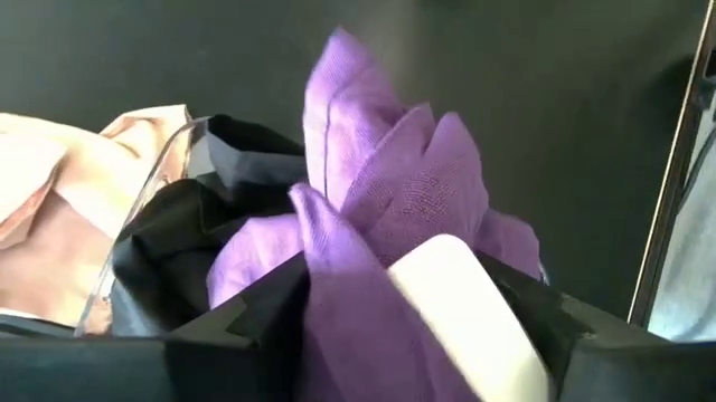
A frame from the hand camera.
[request] What's the depth of the purple towel seen at 386,184 in this frame?
1. 3 centimetres
2. 5 centimetres
3. 10 centimetres
[reply] 3
